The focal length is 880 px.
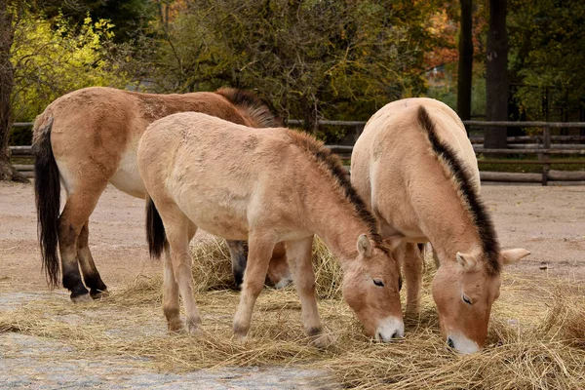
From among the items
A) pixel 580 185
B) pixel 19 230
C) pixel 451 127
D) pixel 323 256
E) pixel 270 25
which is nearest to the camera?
pixel 451 127

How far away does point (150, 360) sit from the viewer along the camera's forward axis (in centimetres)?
517

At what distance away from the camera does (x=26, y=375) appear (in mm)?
4754

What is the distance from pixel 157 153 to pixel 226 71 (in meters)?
10.6

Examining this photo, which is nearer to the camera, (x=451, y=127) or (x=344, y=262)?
(x=344, y=262)

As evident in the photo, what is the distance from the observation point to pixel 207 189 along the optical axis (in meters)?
5.59

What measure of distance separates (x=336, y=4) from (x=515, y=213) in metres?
5.19

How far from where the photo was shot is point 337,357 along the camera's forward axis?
5074 millimetres

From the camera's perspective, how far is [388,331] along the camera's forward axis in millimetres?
4941

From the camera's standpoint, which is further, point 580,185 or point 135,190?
point 580,185

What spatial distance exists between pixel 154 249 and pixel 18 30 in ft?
36.5

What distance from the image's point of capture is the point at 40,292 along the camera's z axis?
24.9 ft

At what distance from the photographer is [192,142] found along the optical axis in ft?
19.2

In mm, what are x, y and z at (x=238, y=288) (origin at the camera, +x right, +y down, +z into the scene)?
(-478, 823, 7734)

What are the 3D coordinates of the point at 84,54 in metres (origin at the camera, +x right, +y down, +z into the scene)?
(-4.60, -3.12, 19.36)

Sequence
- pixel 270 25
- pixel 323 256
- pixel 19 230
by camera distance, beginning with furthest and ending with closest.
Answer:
pixel 270 25 → pixel 19 230 → pixel 323 256

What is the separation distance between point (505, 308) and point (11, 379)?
12.0 ft

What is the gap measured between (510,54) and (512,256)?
85.1ft

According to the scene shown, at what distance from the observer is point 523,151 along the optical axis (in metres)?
18.6

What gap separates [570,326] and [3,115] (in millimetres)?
13809

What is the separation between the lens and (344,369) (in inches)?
186

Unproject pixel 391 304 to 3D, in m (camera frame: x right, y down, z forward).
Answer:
(0.56, 0.62, 4.95)

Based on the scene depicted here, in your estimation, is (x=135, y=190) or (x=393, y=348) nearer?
(x=393, y=348)
